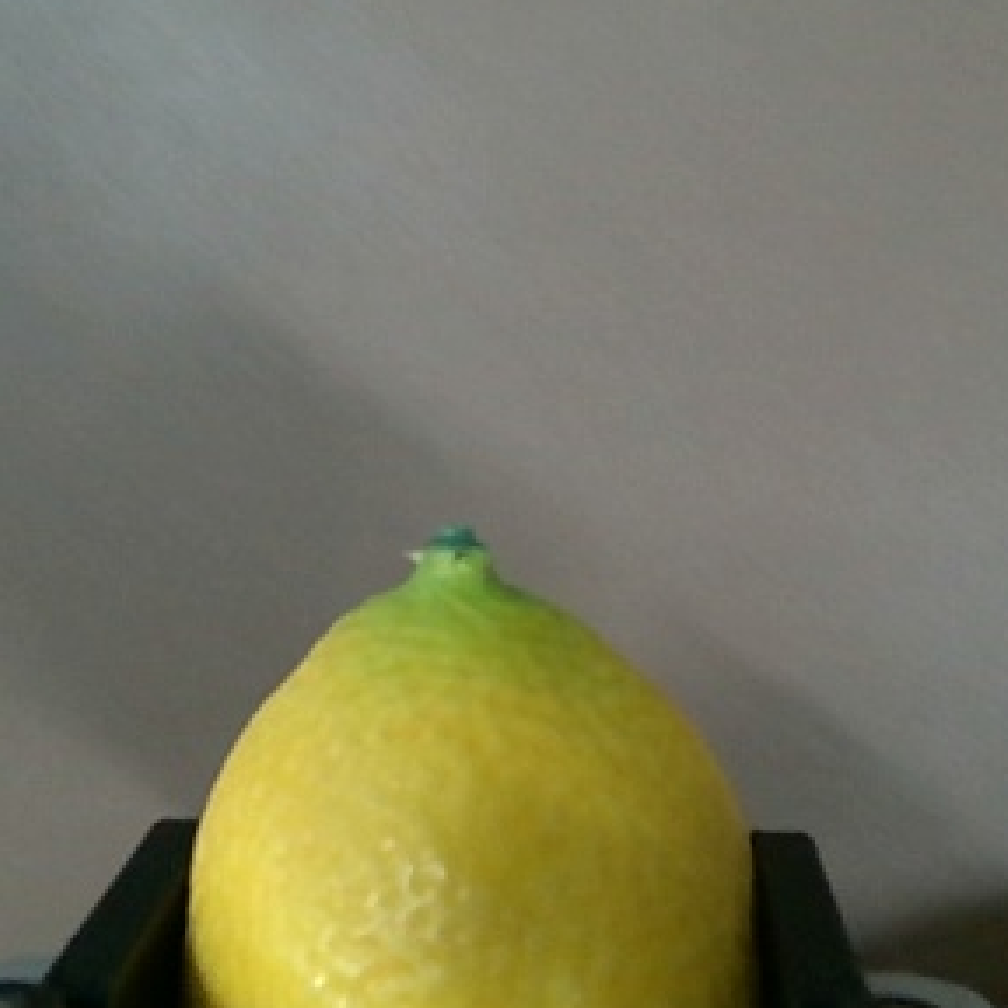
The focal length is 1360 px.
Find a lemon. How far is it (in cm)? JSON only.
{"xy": [474, 911], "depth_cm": 12.7}
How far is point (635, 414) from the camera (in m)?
0.242
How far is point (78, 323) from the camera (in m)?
0.246
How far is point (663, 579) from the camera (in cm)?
24.3
